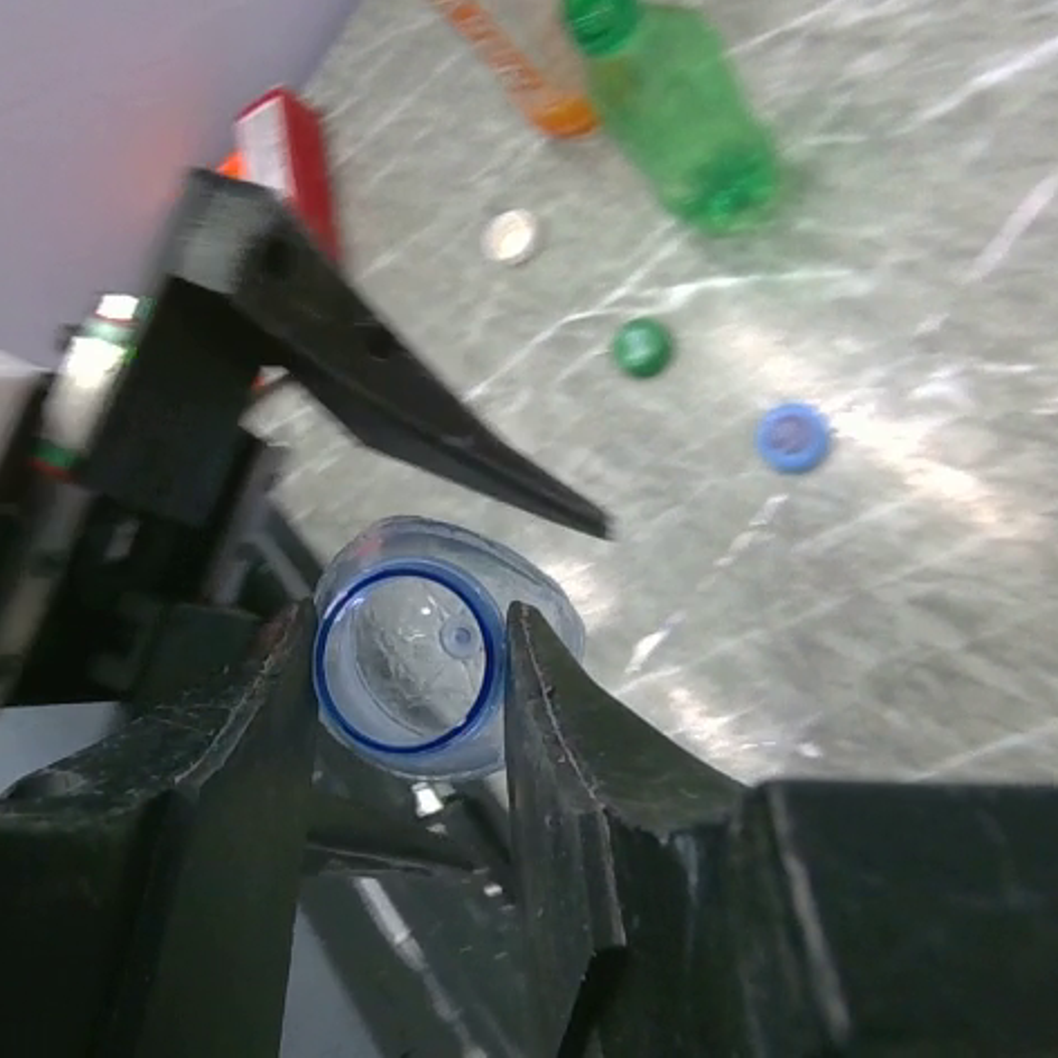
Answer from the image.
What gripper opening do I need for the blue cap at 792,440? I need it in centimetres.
3.2cm

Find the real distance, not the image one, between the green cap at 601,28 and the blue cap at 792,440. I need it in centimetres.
19.6cm

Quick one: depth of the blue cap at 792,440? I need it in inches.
16.0in

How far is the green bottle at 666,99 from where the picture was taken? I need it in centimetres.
36.1cm

